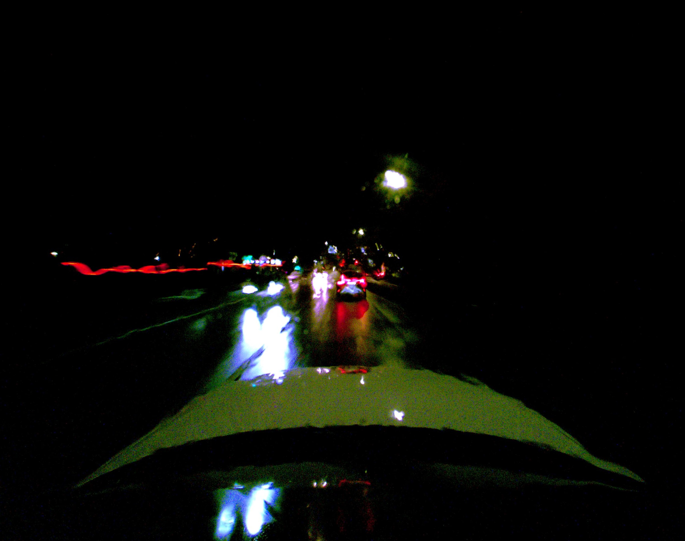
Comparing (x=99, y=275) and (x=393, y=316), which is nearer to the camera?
(x=393, y=316)

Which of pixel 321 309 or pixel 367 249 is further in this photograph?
pixel 367 249

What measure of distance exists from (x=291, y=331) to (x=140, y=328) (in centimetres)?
399

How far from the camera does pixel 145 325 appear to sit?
7.01m

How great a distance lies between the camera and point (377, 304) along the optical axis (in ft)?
38.9

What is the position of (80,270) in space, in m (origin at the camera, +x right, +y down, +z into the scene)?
(-10.84, 0.05, 10.42)

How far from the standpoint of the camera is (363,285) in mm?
13689

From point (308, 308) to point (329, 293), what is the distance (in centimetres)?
315

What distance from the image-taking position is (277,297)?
13358mm

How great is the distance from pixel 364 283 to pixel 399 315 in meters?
4.87

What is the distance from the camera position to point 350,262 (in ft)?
117

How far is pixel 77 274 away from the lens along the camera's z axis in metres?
10.3

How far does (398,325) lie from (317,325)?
2.31 metres

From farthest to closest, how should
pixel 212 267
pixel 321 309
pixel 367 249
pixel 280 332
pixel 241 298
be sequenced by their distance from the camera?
1. pixel 367 249
2. pixel 212 267
3. pixel 241 298
4. pixel 321 309
5. pixel 280 332

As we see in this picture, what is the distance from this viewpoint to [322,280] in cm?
4766

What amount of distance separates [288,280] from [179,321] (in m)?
6.90

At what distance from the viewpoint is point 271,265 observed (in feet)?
220

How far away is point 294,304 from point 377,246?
16.4 m

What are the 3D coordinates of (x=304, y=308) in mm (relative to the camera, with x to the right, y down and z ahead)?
(-1768, 1603, 10503)

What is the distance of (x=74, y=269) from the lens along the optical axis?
10.3 metres

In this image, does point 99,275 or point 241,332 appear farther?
point 99,275

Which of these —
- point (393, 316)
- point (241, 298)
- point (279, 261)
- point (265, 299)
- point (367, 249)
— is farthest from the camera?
point (279, 261)

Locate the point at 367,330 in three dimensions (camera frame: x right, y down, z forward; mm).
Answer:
(529, 1590, 6762)
